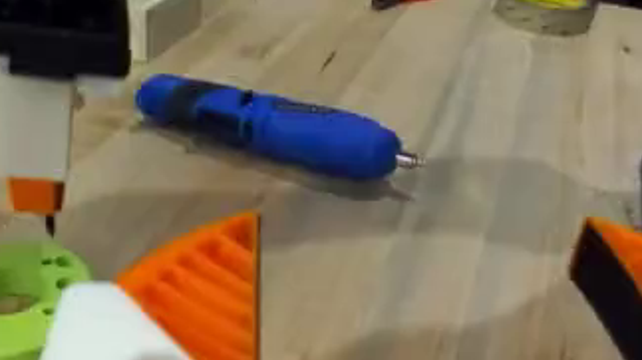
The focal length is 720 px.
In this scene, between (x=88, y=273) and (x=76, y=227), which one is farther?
(x=76, y=227)

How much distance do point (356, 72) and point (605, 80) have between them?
24.1 cm

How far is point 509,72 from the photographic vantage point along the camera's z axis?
28.32 inches

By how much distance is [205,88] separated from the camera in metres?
0.542

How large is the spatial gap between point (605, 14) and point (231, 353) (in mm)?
866

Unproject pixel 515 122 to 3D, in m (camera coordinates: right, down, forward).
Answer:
(0.163, -0.049, 0.634)

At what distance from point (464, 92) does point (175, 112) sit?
274 mm

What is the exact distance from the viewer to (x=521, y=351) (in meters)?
0.403

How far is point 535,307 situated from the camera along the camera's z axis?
0.434m

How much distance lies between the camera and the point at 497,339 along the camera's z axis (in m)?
0.408

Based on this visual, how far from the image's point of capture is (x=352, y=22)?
2.609ft

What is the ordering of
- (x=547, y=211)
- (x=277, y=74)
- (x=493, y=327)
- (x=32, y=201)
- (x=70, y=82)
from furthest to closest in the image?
(x=277, y=74) > (x=547, y=211) > (x=493, y=327) > (x=32, y=201) > (x=70, y=82)

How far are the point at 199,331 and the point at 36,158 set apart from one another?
0.189 m

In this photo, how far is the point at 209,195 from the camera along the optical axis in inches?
19.36

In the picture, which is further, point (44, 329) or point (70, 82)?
point (44, 329)

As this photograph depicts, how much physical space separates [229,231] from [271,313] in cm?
24.0

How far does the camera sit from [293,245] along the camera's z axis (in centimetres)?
45.6

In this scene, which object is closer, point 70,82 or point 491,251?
point 70,82

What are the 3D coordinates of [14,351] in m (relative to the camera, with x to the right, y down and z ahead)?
(-0.145, 0.081, 0.330)

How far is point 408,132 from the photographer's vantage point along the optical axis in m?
0.597

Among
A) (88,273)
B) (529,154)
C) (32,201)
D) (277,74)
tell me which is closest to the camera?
(32,201)

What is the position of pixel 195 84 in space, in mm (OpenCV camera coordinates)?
(-96, -73, 548)

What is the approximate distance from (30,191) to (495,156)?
0.376m
